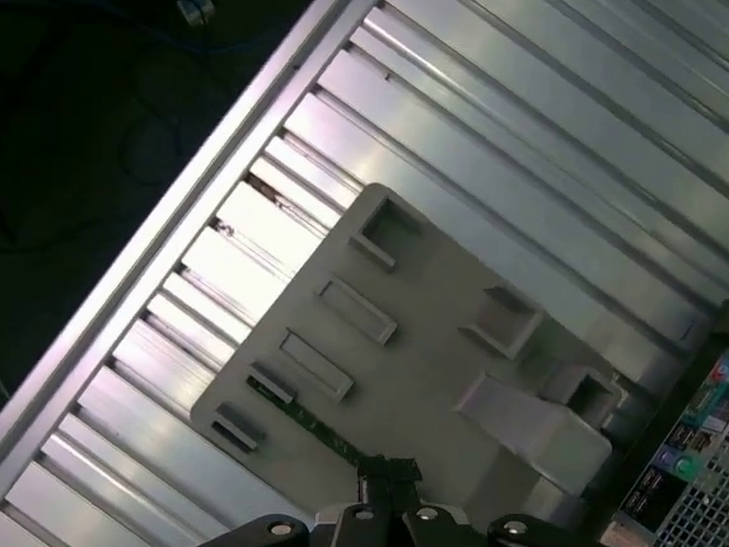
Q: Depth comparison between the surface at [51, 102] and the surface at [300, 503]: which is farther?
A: the surface at [51, 102]
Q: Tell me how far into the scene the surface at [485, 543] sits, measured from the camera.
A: 10.1 centimeters
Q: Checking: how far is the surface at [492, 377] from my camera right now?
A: 34.3 centimeters
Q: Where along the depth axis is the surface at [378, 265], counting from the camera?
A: 33.5 centimeters
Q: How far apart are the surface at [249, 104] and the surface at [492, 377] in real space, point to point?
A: 25.3 centimeters
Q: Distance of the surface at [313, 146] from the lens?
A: 35.7 centimeters
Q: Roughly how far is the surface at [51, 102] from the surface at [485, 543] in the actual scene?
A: 137.1 centimeters
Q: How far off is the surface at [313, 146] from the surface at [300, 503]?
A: 24.4 centimeters
